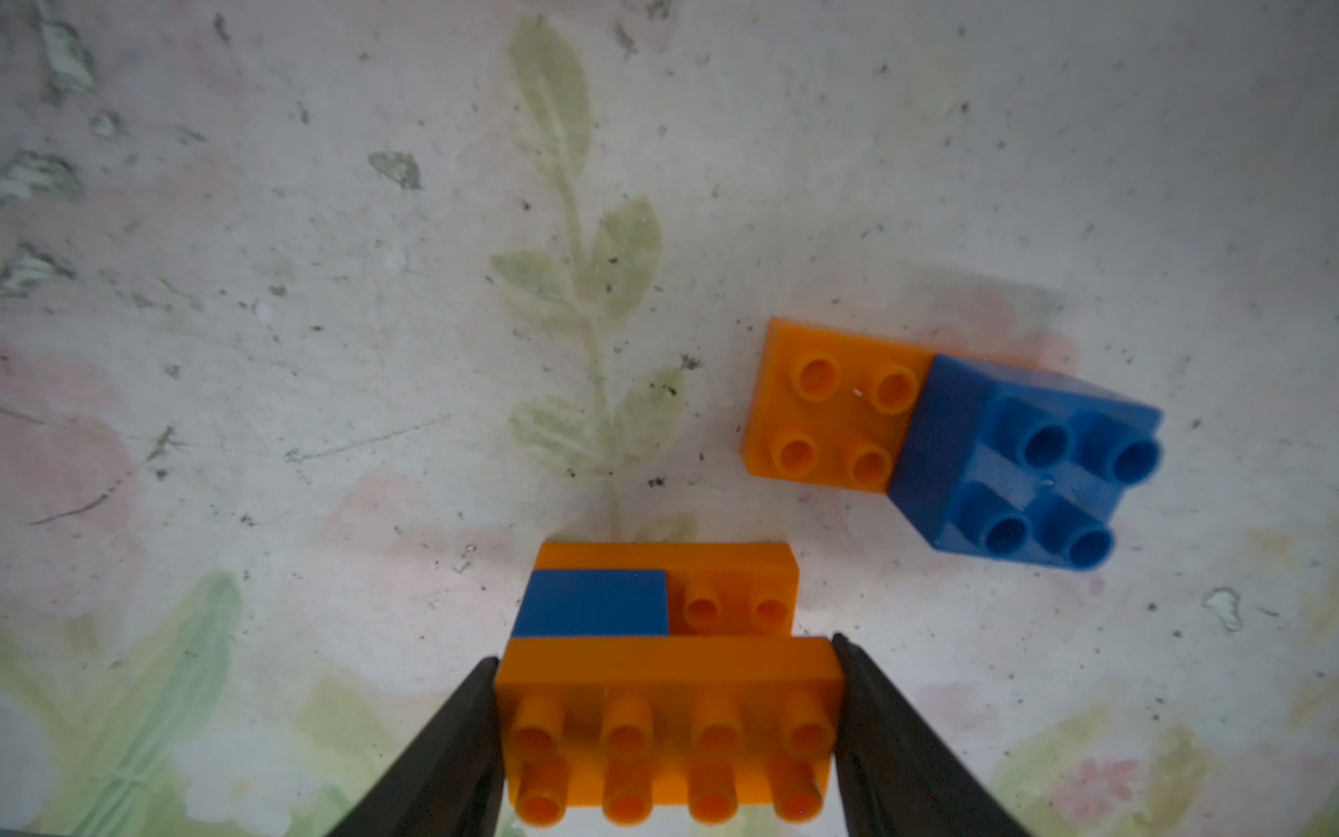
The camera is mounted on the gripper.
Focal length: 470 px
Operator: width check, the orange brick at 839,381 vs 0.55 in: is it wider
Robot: yes
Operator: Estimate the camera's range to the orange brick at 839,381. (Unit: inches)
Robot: 3.8 in
